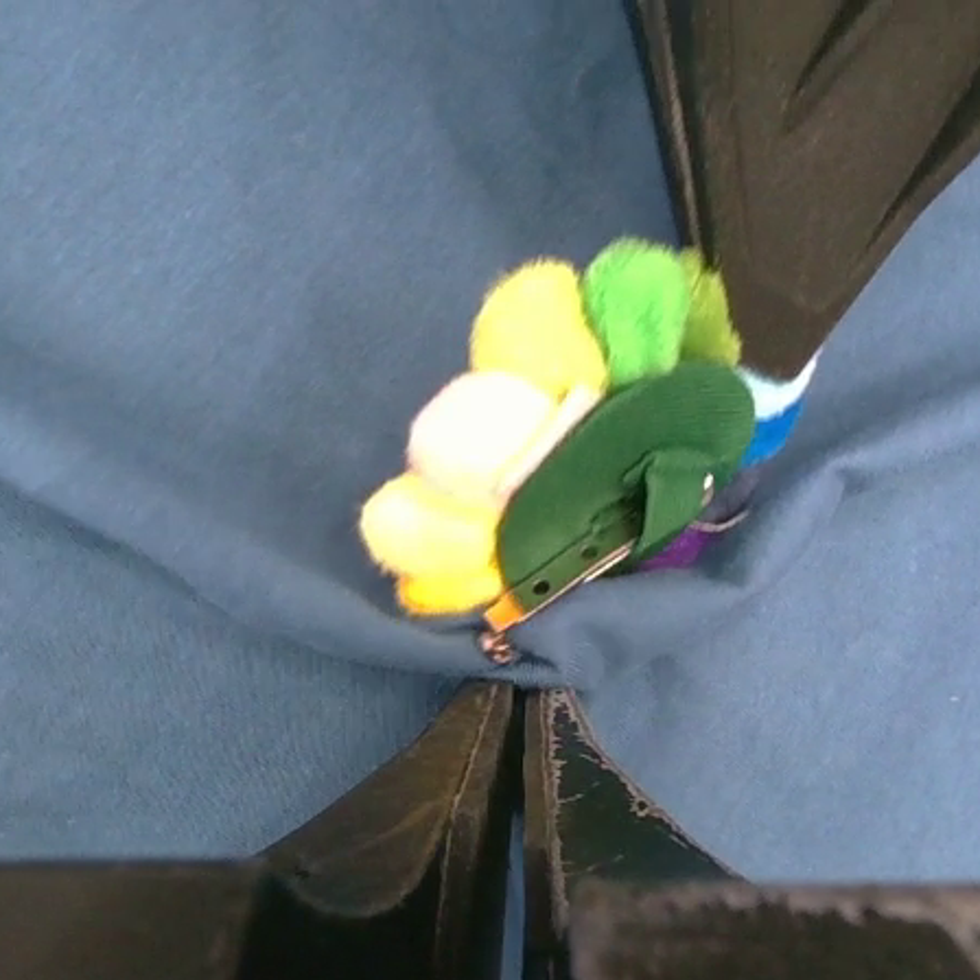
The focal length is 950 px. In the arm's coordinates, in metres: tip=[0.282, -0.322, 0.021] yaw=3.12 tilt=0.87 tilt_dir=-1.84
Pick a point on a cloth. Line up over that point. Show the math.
Cloth: pixel (71, 252)
Going straight down, the gripper lands at: (517, 682)
Gap right in the picture ≈ -0.064 m
Gap up in the picture ≈ 0.062 m
Picture right, in the arm's axes = (cos(yaw), sin(yaw)) = (cos(3.12), sin(3.12)) = (-1.000, 0.022)
Picture up, in the arm's axes = (-sin(yaw), cos(yaw)) = (-0.022, -1.000)
Move = gap right * picture right + gap up * picture up = -0.064 * (-1.000, 0.022) + 0.062 * (-0.022, -1.000) = (0.063, -0.063) m
Goal = tip + move = (0.282, -0.322) + (0.063, -0.063) = (0.345, -0.385) m
Length of the move = sqrt(0.063^2 + (-0.063)^2) = 0.089 m
Already lined up (within 0.02 m)? 0.089 >= 0.02, so no
